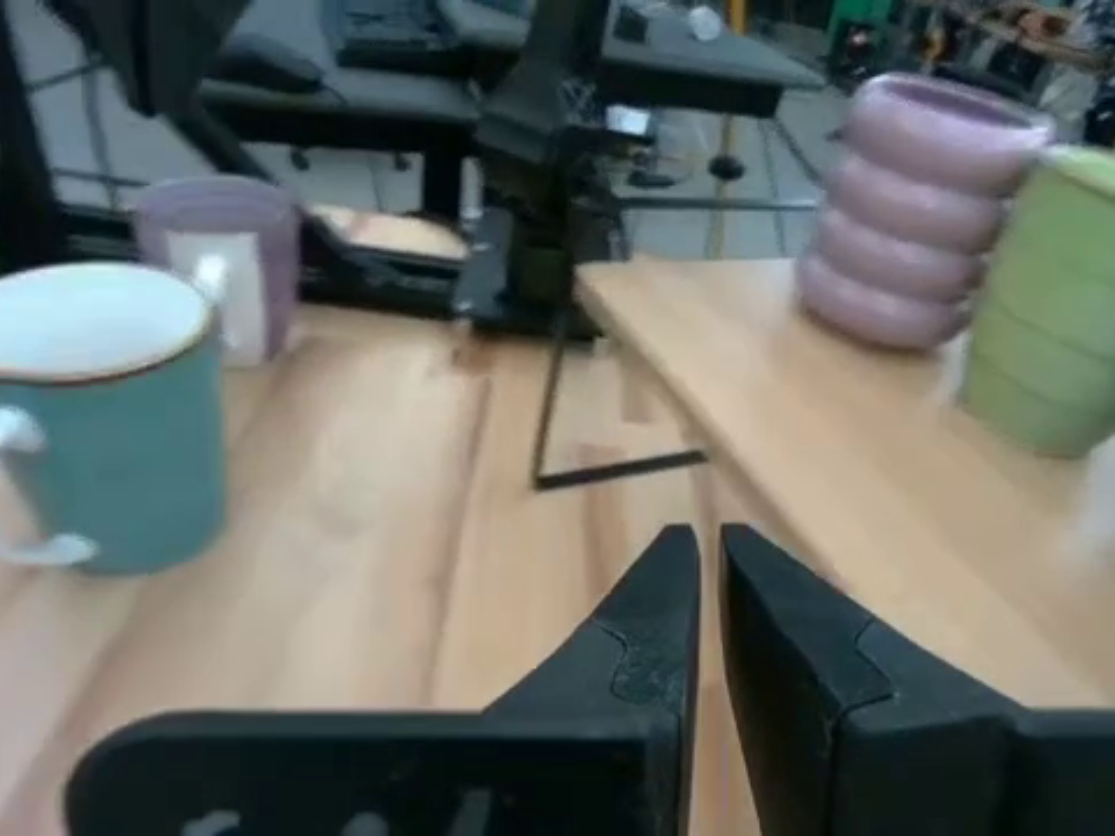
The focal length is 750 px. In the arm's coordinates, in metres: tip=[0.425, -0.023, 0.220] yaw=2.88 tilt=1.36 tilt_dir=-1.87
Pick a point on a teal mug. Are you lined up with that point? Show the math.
Teal mug: at (77, 347)
Where the gripper would land if lowered vertically: below the picture
Gap right in the picture ≈ -0.223 m
Gap up in the picture ≈ 0.188 m
Picture right, in the arm's axes = (cos(yaw), sin(yaw)) = (cos(2.88), sin(2.88)) = (-0.966, 0.259)
Picture up, in the arm's axes = (-sin(yaw), cos(yaw)) = (-0.259, -0.966)
Move = gap right × picture right + gap up × picture up = -0.223 × (-0.966, 0.259) + 0.188 × (-0.259, -0.966) = (0.167, -0.239) m
Target = tip + move = (0.425, -0.023) + (0.167, -0.239) = (0.592, -0.262) m
Distance to move = √(0.167² + (-0.239)²) = 0.292 m
Lined up (within 0.02 m)? 0.292 ≥ 0.02, so no
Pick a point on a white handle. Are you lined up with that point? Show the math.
White handle: at (1, 430)
Where the gripper would land if lowered vertically: below the picture
Gap right in the picture ≈ -0.228 m
Gap up in the picture ≈ 0.146 m
Picture right, in the arm's axes = (cos(yaw), sin(yaw)) = (cos(2.88), sin(2.88)) = (-0.966, 0.259)
Picture up, in the arm's axes = (-sin(yaw), cos(yaw)) = (-0.259, -0.966)
Move = gap right × picture right + gap up × picture up = -0.228 × (-0.966, 0.259) + 0.146 × (-0.259, -0.966) = (0.182, -0.200) m
Target = tip + move = (0.425, -0.023) + (0.182, -0.200) = (0.607, -0.223) m
Distance to move = √(0.182² + (-0.200)²) = 0.270 m
Lined up (within 0.02 m)? 0.270 ≥ 0.02, so no
